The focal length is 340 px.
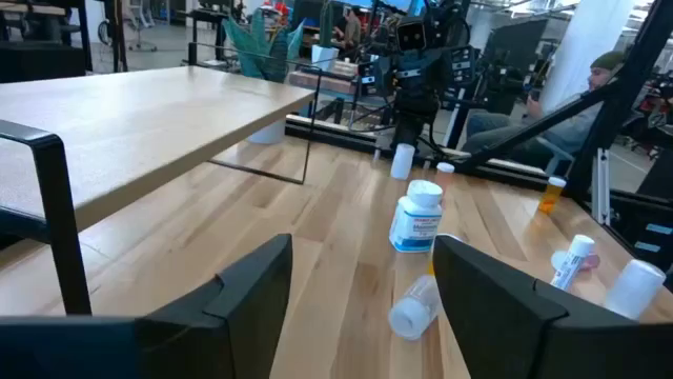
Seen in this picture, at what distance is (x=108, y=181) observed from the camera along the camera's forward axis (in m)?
0.16

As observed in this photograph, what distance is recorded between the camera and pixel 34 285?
0.917ft

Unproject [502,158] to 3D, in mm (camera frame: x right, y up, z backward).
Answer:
(396, 82, -822)

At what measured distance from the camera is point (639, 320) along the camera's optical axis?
1.223 feet

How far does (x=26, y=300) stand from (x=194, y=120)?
0.19 meters

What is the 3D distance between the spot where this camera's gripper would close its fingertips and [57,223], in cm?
11.8

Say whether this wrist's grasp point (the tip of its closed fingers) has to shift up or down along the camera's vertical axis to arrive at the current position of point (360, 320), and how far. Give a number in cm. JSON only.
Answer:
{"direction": "down", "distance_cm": 9.7}

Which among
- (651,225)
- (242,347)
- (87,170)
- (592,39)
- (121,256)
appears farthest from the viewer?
(592,39)

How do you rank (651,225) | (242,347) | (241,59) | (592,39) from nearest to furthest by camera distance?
(242,347) < (241,59) < (651,225) < (592,39)

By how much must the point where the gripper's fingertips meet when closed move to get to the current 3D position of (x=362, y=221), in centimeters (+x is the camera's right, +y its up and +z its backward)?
(2.3, -2.1, -36.4)

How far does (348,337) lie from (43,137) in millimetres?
250

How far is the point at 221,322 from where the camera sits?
0.06 meters

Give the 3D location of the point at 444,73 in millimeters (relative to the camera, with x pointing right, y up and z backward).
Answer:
(170, 192, -548)

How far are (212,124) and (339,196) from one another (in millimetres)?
287

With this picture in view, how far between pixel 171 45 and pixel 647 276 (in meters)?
5.09

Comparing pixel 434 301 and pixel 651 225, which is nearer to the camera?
pixel 434 301

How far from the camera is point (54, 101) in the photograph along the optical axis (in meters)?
0.26

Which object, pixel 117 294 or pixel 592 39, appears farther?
pixel 592 39

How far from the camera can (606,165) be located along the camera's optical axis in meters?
0.65

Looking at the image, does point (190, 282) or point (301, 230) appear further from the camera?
point (301, 230)

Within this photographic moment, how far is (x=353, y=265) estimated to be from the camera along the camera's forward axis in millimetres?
381

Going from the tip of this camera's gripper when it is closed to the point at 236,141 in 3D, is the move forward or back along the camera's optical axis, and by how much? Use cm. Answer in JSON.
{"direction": "forward", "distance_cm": 15.8}

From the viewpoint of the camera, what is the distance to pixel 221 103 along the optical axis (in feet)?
1.09

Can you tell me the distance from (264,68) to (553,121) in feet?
1.87

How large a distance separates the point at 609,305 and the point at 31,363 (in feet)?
1.64

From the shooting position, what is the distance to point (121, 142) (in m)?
0.21

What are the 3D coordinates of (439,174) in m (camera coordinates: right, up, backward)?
(0.167, 0.030, -0.566)
